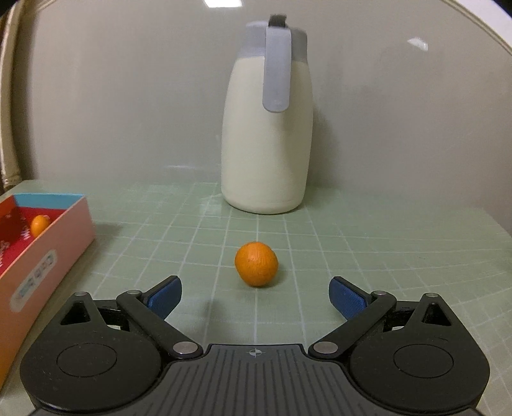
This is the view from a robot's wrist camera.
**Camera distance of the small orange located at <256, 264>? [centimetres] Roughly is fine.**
It's about 19 centimetres away.

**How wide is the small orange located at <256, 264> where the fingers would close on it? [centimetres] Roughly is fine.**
Looks like 3 centimetres.

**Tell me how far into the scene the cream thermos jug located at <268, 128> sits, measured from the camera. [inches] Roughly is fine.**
Around 10 inches.

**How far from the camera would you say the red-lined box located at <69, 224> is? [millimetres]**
Depth: 190 millimetres.

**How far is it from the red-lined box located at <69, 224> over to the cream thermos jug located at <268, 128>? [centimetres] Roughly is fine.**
I'd say 24 centimetres.

